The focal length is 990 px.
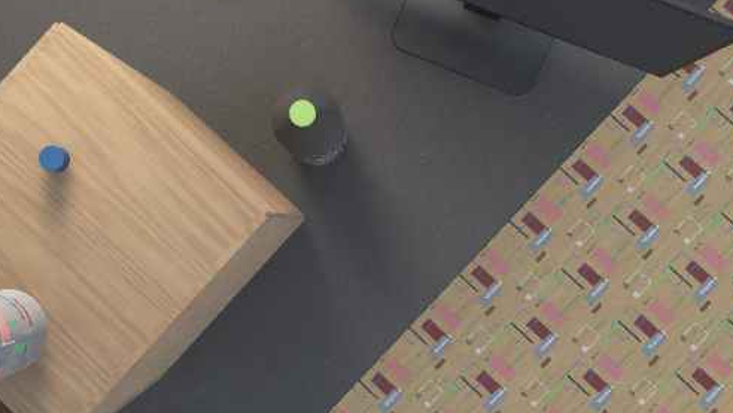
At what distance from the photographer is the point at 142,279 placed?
2.942 feet

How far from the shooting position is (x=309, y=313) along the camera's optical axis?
1.450m

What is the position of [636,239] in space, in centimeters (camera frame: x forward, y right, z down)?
(212.3, 55.9, 6.6)

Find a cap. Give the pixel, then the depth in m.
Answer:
(54, 158), 0.879 m

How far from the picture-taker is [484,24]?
1.445 m

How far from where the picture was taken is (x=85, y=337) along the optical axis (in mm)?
896

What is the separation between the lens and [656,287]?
2.122 metres

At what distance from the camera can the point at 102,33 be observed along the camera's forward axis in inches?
57.30

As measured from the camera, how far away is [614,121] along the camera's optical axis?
212.7cm

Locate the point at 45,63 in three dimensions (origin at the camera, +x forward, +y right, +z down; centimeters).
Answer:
(90.0, -30.1, -13.4)

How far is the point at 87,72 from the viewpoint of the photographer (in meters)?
0.900
